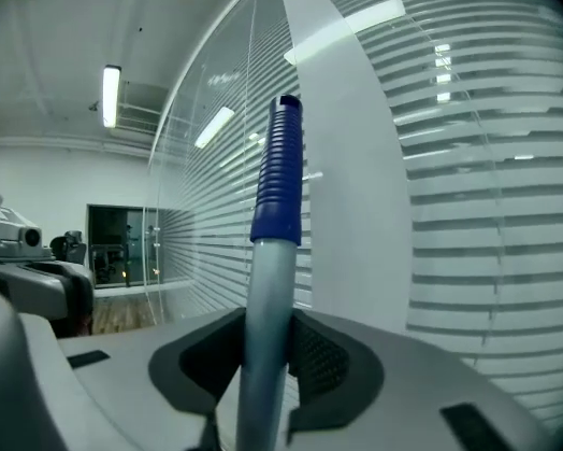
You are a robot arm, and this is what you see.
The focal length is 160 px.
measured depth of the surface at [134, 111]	1.876 meters
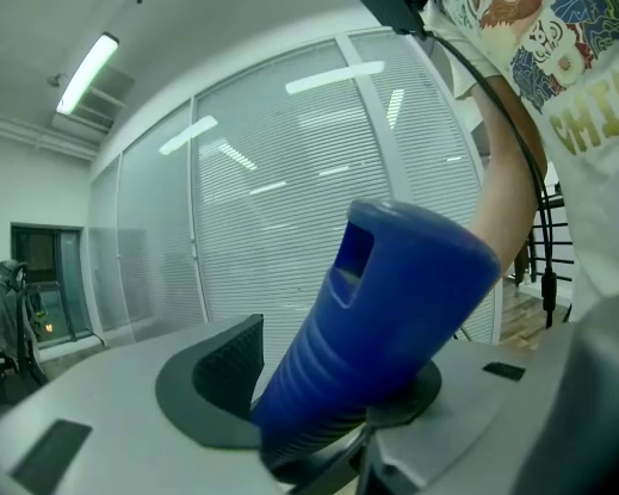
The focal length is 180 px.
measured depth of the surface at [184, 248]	1.085 meters
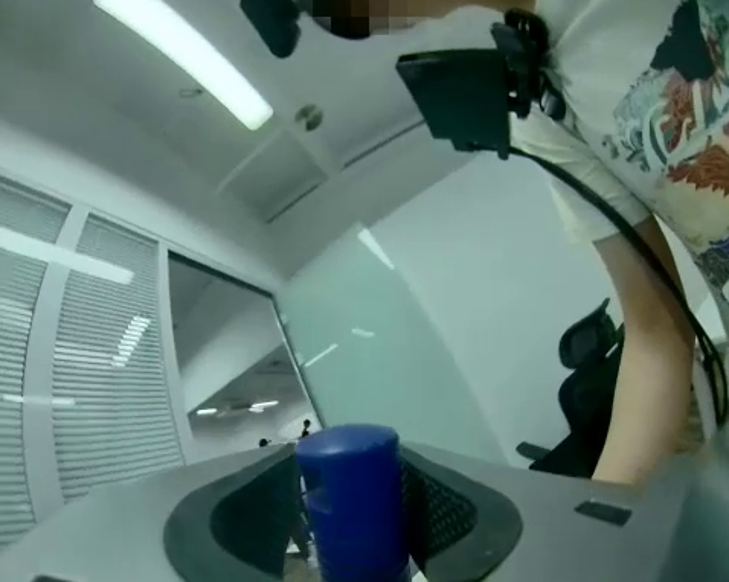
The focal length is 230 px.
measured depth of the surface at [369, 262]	1.723 meters
